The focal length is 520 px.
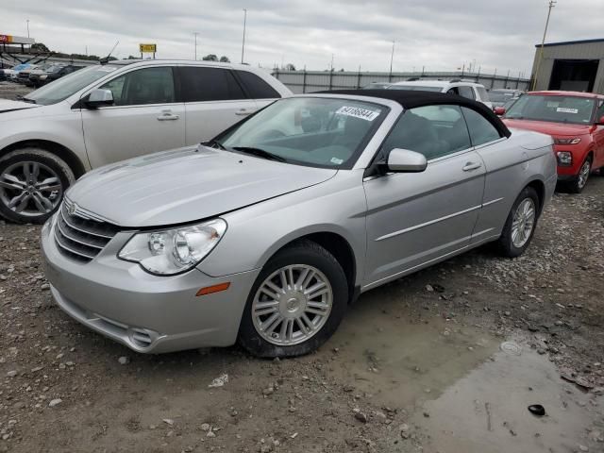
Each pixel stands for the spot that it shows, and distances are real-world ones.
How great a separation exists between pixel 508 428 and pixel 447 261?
2459 mm

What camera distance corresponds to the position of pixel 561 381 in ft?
10.3

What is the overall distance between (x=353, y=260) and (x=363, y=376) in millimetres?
715

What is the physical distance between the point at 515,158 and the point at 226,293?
3.15m

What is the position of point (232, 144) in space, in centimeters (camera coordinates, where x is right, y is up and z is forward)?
(-54, 64, 405)

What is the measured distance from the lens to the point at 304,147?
369cm

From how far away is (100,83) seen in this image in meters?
5.68

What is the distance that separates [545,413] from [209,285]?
1.95 m

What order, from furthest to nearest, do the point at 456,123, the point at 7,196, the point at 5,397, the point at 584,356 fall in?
the point at 7,196 → the point at 456,123 → the point at 584,356 → the point at 5,397

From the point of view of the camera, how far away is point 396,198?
349 centimetres

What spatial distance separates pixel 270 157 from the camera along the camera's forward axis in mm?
3631

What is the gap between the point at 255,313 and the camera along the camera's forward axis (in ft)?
9.68

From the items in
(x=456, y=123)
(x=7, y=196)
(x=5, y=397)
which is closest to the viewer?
(x=5, y=397)

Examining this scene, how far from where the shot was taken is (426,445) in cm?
252

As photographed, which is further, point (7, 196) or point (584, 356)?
point (7, 196)

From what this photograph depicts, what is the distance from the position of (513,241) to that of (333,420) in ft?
10.3

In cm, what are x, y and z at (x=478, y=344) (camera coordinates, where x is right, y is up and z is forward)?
(120, -81, 353)

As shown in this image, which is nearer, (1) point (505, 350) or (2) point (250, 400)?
(2) point (250, 400)

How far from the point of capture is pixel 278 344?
10.2ft

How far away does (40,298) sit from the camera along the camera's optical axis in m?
3.81

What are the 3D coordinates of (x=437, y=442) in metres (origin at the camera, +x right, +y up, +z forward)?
(0.67, -1.07, 2.55)

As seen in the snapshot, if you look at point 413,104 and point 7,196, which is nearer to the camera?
point 413,104

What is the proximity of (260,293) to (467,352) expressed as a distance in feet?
4.90
